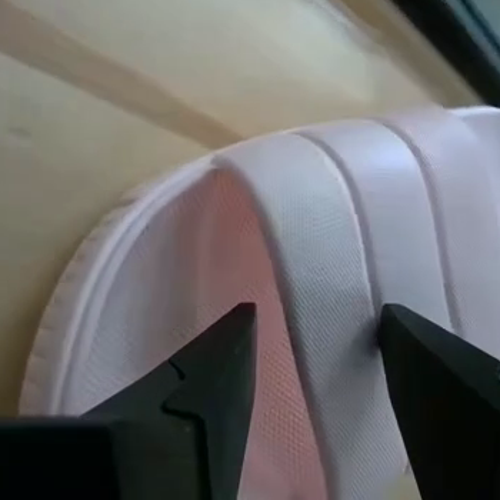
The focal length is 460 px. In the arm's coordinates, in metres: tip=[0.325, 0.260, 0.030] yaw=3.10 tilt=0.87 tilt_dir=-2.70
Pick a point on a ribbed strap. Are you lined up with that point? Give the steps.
Ribbed strap: pixel (342, 230)
Where the gripper would land if lowered straight down: (328, 327)
Error right in the picture ≈ -0.005 m (measured parallel to the ground, though from here the point appears right of the landing spot)
Error up in the picture ≈ 0.022 m
Picture right, in the arm's axes = (cos(yaw), sin(yaw)) = (cos(3.10), sin(3.10)) = (-0.999, 0.042)
Picture up, in the arm's axes = (-sin(yaw), cos(yaw)) = (-0.042, -0.999)
Move = error right × picture right + error up × picture up = -0.005 × (-0.999, 0.042) + 0.022 × (-0.042, -0.999) = (0.004, -0.022) m
New position = tip + move = (0.325, 0.260) + (0.004, -0.022) = (0.329, 0.238) m
Distance to move = √(0.004² + (-0.022)²) = 0.022 m
Lined up (within 0.02 m)? 0.022 ≥ 0.02, so no
